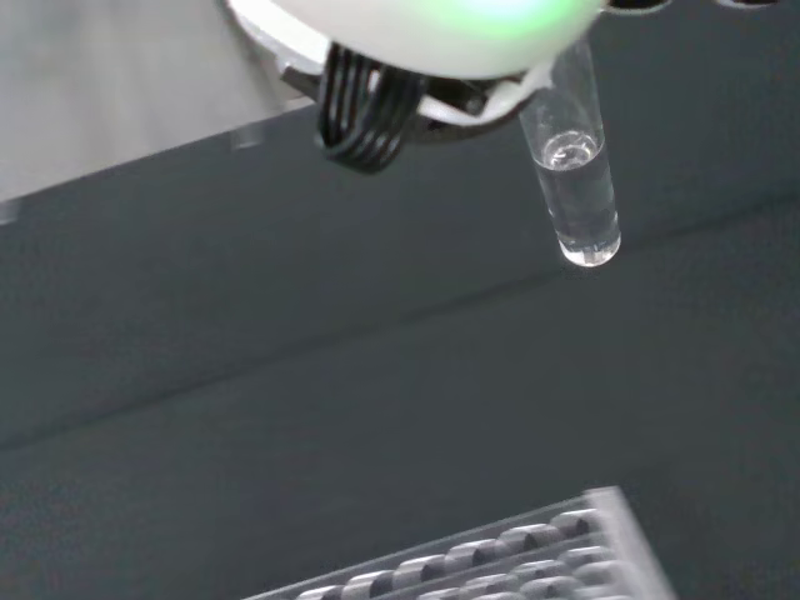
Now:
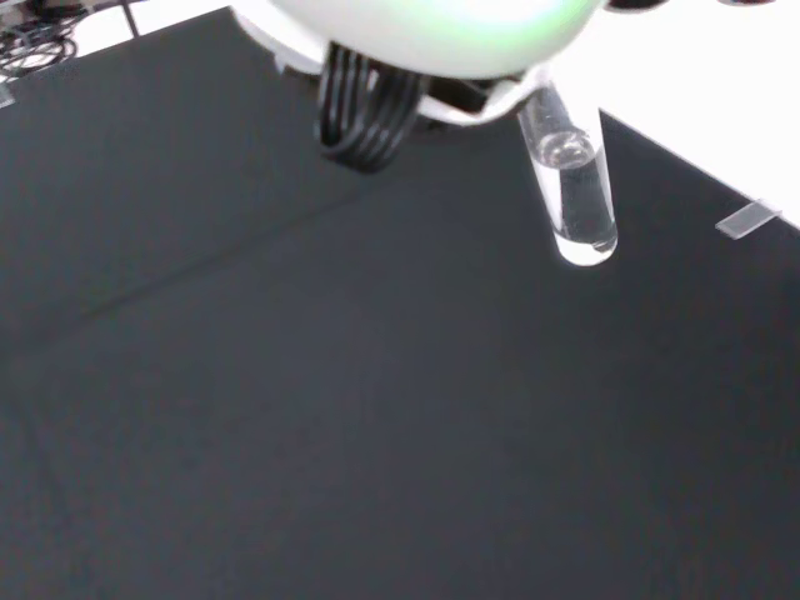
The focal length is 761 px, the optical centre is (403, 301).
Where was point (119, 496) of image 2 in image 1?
[670, 417]
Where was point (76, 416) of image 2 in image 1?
[619, 339]
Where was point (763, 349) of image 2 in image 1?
out of view
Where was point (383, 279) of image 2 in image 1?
out of view
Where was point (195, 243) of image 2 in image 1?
[721, 197]
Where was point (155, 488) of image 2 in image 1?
[706, 417]
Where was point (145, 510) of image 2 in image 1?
[699, 435]
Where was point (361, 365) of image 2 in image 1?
out of view
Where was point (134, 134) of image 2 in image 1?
[647, 91]
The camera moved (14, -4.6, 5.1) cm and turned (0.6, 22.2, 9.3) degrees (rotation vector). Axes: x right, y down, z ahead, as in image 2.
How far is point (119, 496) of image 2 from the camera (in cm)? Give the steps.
Match in image 1: (670, 417)
Lens distortion: small
With the camera's turn undone = (670, 417) rotated by (-0.6, -22.2, -9.3) degrees = (381, 399)
Disparity in x = 381 - 119 = 262 px
Pixels from centre = 381 - 403 = -22 px
Depth = (focal length · move right - pixels from centre · move ahead) / disparity = (761 · 14 - (-22) · 5.1) / 262 = (10654 - (-112.2)) / 262 = 10766.2 / 262 = 41.1 cm
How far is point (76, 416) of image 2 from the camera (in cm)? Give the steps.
Match in image 1: (619, 339)
Lens distortion: small
With the camera's turn undone = (619, 339) rotated by (-0.6, -22.2, -9.3) degrees = (323, 335)
Disparity in x = 323 - 76 = 247 px
Pixels from centre = 323 - 403 = -80 px
Depth = (focal length · move right - pixels from centre · move ahead) / disparity = (761 · 14 - (-80) · 5.1) / 247 = (10654 - (-408)) / 247 = 11062 / 247 = 44.8 cm
